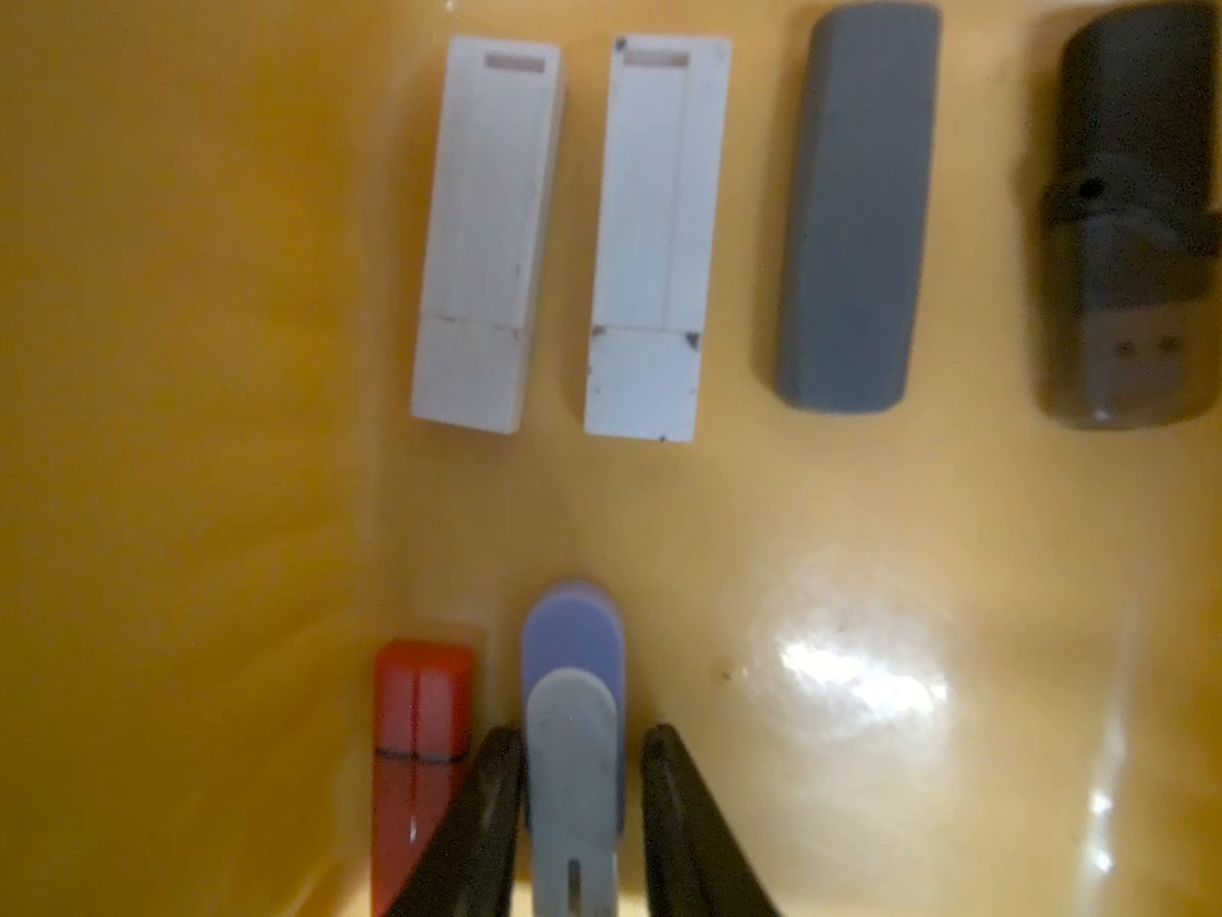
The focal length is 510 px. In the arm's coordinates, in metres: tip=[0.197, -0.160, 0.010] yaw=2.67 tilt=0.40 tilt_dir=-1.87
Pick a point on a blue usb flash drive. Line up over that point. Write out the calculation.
Blue usb flash drive: pixel (573, 636)
Where the gripper would land: (592, 750)
Error right in the picture ≈ -0.002 m
Error up in the picture ≈ 0.025 m
Picture right, in the arm's axes = (cos(yaw), sin(yaw)) = (cos(2.67), sin(2.67)) = (-0.891, 0.454)
Picture up, in the arm's axes = (-sin(yaw), cos(yaw)) = (-0.454, -0.891)
Move = error right * picture right + error up * picture up = -0.002 * (-0.891, 0.454) + 0.025 * (-0.454, -0.891) = (-0.010, -0.023) m
New position = tip + move = (0.197, -0.160) + (-0.010, -0.023) = (0.187, -0.183) m
Distance to move = sqrt((-0.010)^2 + (-0.023)^2) = 0.025 m
Lined up before moving (within 0.02 m)? 0.025 >= 0.02, so no
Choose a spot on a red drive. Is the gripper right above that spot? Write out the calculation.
Red drive: pixel (423, 698)
Where the gripper would land: (592, 750)
Error right in the picture ≈ -0.031 m
Error up in the picture ≈ 0.011 m
Picture right, in the arm's axes = (cos(yaw), sin(yaw)) = (cos(2.67), sin(2.67)) = (-0.891, 0.454)
Picture up, in the arm's axes = (-sin(yaw), cos(yaw)) = (-0.454, -0.891)
Move = error right * picture right + error up * picture up = -0.031 * (-0.891, 0.454) + 0.011 * (-0.454, -0.891) = (0.023, -0.024) m
New position = tip + move = (0.197, -0.160) + (0.023, -0.024) = (0.220, -0.184) m
Distance to move = sqrt(0.023^2 + (-0.024)^2) = 0.033 m
Lined up (within 0.02 m)? 0.033 >= 0.02, so no
